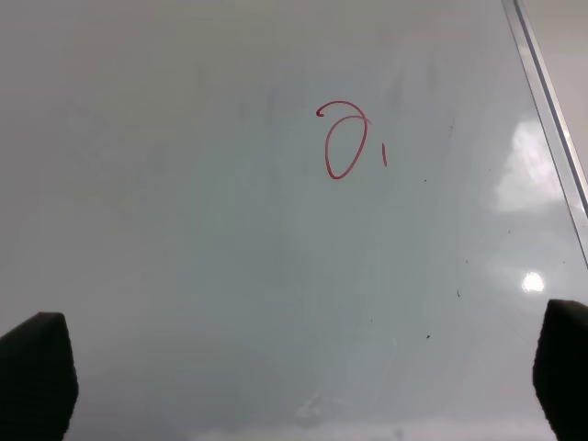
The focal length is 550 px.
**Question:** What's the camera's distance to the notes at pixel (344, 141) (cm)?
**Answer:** 46.0

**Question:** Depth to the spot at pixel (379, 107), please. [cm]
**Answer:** 47.6

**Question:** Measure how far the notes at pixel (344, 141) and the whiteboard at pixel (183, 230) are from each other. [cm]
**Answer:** 15.1

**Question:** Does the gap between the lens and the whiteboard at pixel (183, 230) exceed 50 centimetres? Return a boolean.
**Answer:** false

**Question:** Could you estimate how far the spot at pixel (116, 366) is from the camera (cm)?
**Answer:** 36.8

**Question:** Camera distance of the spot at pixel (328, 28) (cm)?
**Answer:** 55.0

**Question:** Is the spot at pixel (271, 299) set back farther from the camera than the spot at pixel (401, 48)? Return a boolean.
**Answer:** false

